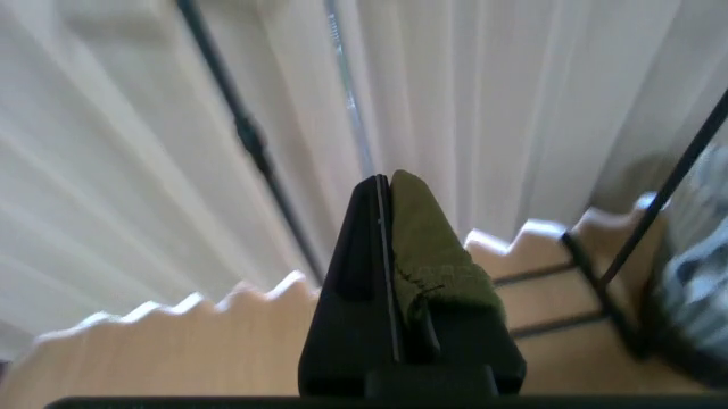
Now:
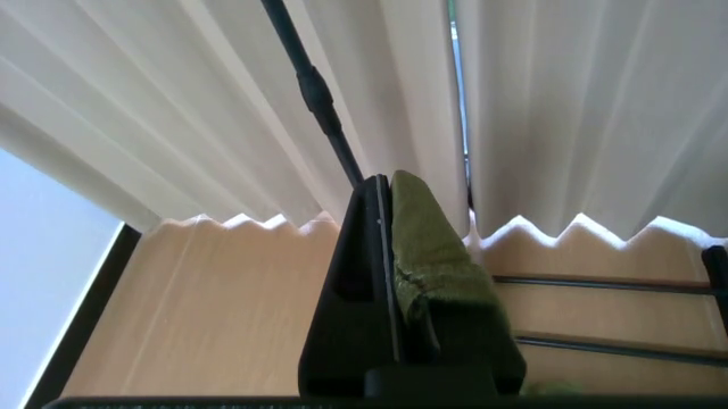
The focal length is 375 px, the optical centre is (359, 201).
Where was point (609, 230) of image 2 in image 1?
[495, 238]
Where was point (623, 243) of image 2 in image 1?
[508, 249]
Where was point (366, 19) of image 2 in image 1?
[271, 85]
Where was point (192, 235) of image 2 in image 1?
[85, 342]
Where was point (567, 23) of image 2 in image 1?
[429, 74]
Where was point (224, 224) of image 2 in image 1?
[126, 318]
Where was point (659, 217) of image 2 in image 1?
[528, 220]
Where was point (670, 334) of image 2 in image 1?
[560, 309]
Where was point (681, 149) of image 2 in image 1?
[526, 159]
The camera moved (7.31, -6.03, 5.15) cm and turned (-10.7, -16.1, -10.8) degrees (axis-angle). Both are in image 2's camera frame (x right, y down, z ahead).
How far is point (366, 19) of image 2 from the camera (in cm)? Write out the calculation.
Same point in image 1: (271, 85)
Lens distortion: small
With the camera's turn undone = (271, 85) rotated by (10.7, 16.1, 10.8) degrees = (406, 0)
Disparity in x = 406 - 366 = 40 px
Pixels from centre = 406 - 359 = 47 px
Depth = (focal length * move right - pixels from centre * move ahead) / disparity = (375 * 7.31 - 47 * 5.15) / 40 = (2741.25 - 242.05) / 40 = 2499.2 / 40 = 62.5 cm
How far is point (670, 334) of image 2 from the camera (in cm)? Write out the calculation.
Same point in image 1: (560, 309)
Lens distortion: small
With the camera's turn undone = (560, 309) rotated by (10.7, 16.1, 10.8) degrees = (684, 302)
Disparity in y = 302 - 334 = -32 px
Pixels from centre = 302 - 201 = 101 px
Depth = (focal length * move down - pixels from centre * move ahead) / disparity = (375 * (-6.03) - 101 * 5.15) / (-32) = (-2261.25 - 520.15) / (-32) = -2781.4 / (-32) = 86.9 cm
